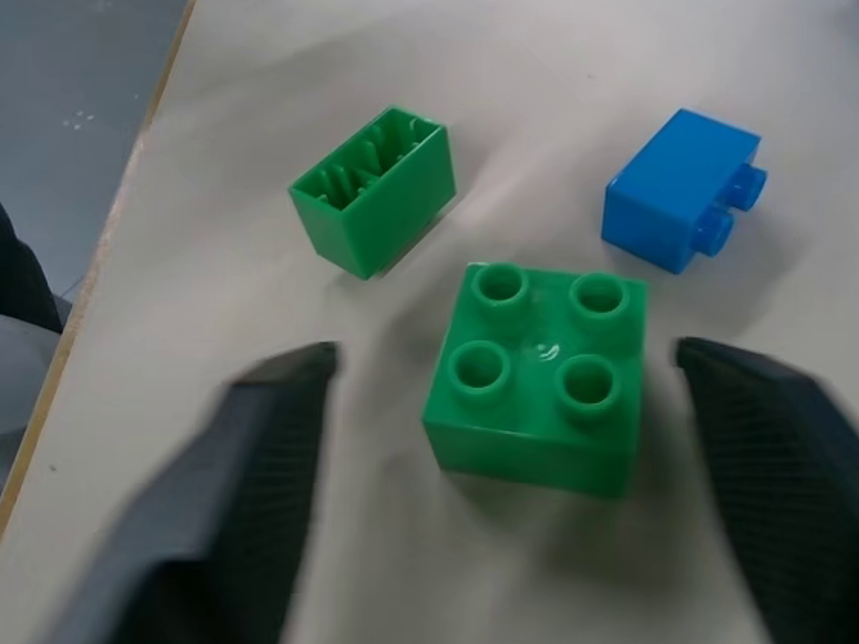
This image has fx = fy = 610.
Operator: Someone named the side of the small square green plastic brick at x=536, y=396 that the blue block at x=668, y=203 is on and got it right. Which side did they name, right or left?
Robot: right
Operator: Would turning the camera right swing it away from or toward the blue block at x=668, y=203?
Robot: toward
